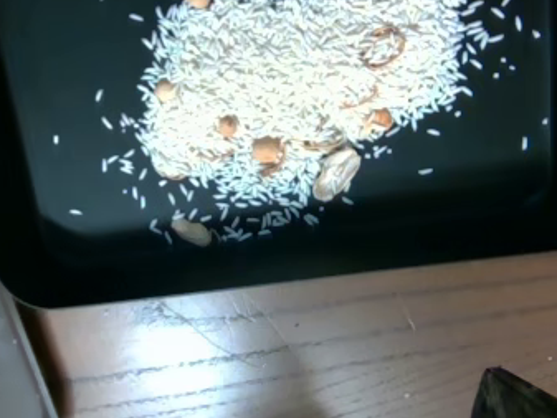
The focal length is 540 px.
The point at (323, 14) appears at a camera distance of 10 in.
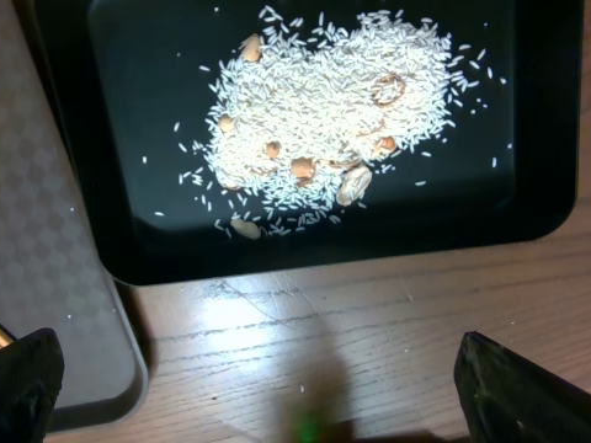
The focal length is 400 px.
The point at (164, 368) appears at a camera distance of 12 in.
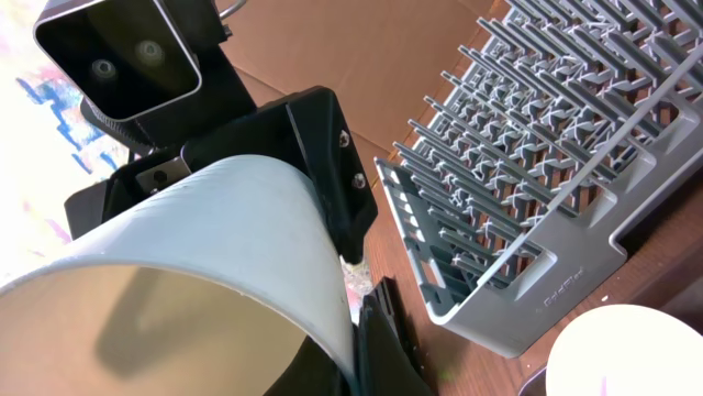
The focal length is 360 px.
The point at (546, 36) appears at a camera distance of 20 in.
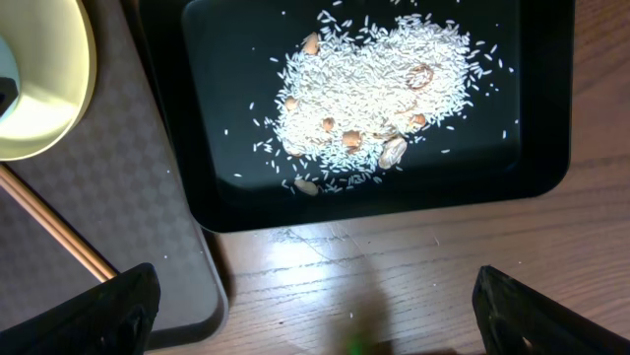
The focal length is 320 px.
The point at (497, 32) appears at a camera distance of 9 in.
